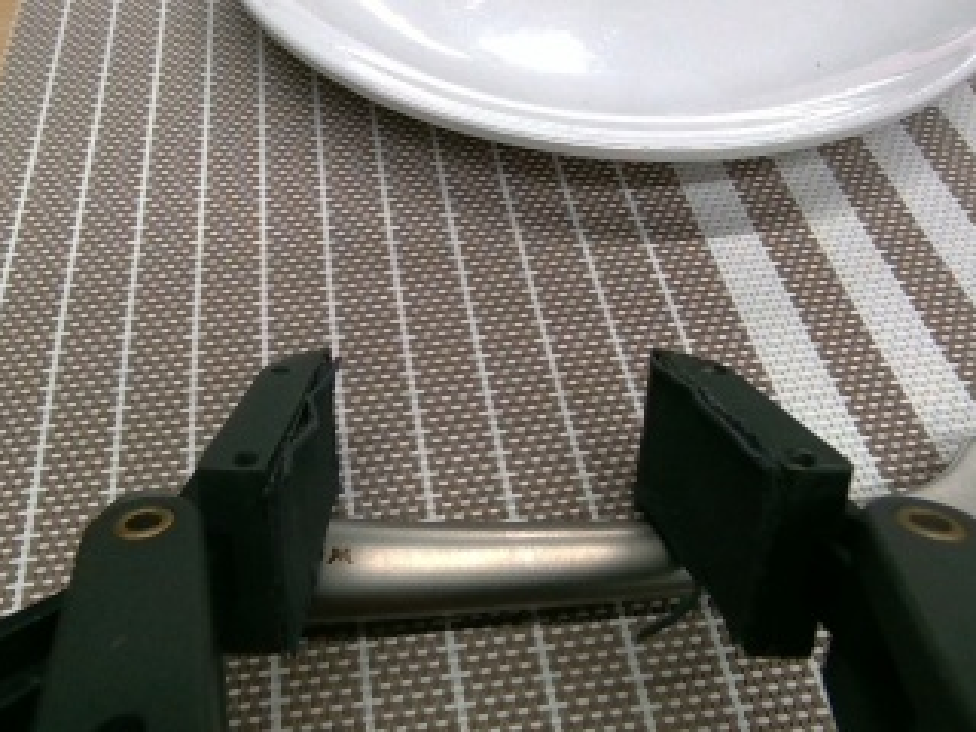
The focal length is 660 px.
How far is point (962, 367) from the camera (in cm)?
11.9
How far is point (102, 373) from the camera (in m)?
0.120
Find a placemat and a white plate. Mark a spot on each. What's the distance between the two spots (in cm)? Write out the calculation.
Placemat: at (224, 221), depth ≈ 13.7 cm
White plate: at (651, 80), depth ≈ 15.5 cm
Offset across the image ≈ 10.1 cm
Depth offset = 15.5 - 13.7 = 1.8 cm
Total distance = sqrt(offset across the image^2 + depth offset^2) = sqrt(10.1^2 + 1.8^2) = 10.3 cm
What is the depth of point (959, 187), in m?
0.141
